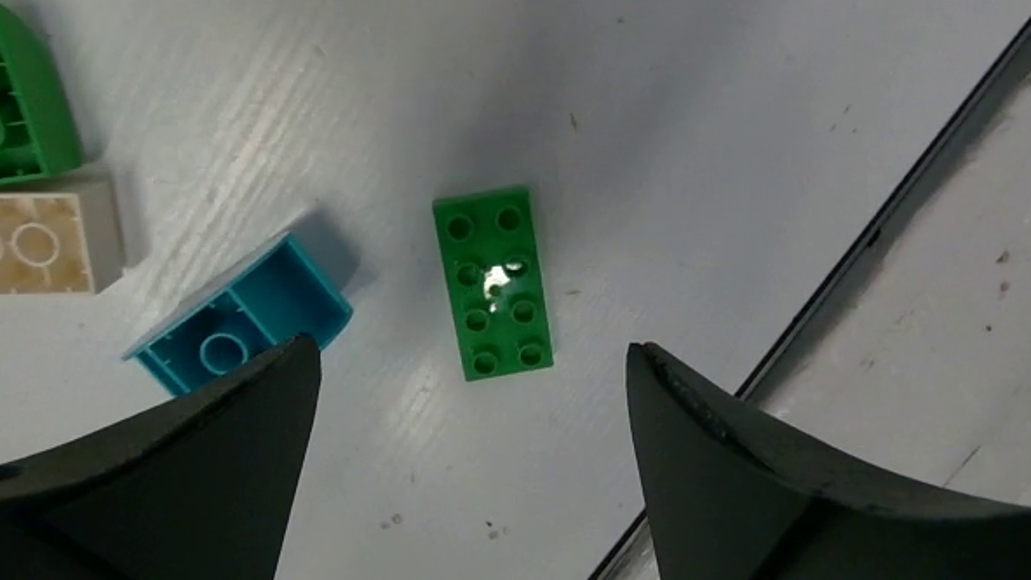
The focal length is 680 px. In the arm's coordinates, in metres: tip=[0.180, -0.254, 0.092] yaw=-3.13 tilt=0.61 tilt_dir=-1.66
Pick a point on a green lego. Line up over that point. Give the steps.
Green lego: pixel (486, 230)
Going straight down, the gripper lands at: (465, 260)
Offset right in the picture ≈ 0.007 m
Offset up in the picture ≈ 0.009 m
Picture right, in the arm's axes = (cos(yaw), sin(yaw)) = (cos(-3.13), sin(-3.13)) = (-1.000, -0.012)
Picture up, in the arm's axes = (-sin(yaw), cos(yaw)) = (0.012, -1.000)
Move = offset right × picture right + offset up × picture up = 0.007 × (-1.000, -0.012) + 0.009 × (0.012, -1.000) = (-0.007, -0.009) m
Target = tip + move = (0.180, -0.254) + (-0.007, -0.009) = (0.173, -0.263) m
Length of the move = √((-0.007)² + (-0.009)²) = 0.011 m
Lined up before the move (within 0.02 m)? 0.011 < 0.02, so yes
